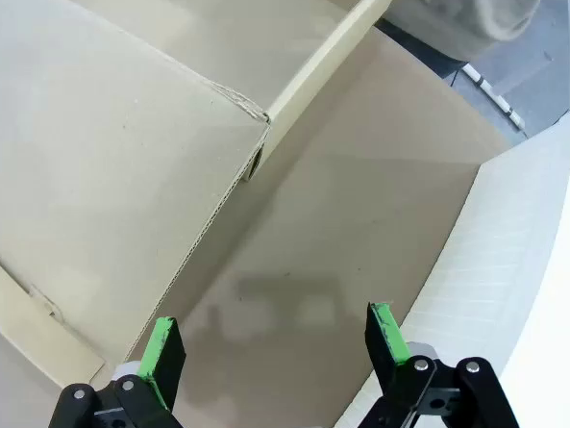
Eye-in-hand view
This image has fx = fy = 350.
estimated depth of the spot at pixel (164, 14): 10.8 inches
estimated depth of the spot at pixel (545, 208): 6.8 inches
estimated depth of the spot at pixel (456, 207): 11.7 inches
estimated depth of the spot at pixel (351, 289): 10.5 inches
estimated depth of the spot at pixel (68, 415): 2.9 inches
